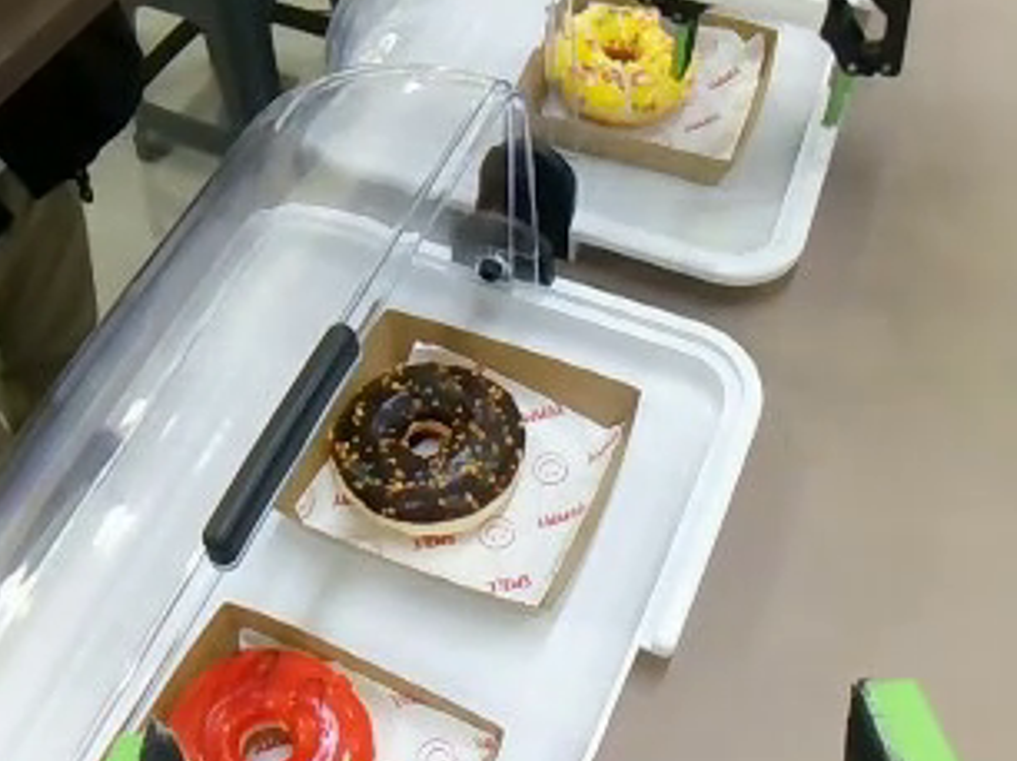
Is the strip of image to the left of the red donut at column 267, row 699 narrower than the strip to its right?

yes

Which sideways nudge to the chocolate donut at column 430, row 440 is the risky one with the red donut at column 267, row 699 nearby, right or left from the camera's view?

left

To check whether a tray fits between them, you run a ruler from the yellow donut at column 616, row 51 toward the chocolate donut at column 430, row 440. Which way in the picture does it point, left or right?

left

